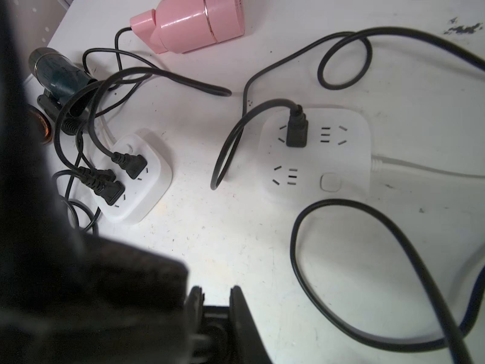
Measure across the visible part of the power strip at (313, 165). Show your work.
Real span ≈ 8.9 cm
Edge pixels: (313, 108), (313, 201)
Apparent span = 201 − 108 = 93 px
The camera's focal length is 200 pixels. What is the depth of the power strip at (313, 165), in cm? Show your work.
Depth = focal length × real span ÷ apparent span = 200 × 8.9 ÷ 93 = 19.1 cm
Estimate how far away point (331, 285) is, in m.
0.18
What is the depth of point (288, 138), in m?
0.20
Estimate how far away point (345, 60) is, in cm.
24.1
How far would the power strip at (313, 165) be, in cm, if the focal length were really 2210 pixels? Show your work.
Depth = focal length × real span ÷ apparent span = 2210 × 8.9 ÷ 93 = 211.5 cm
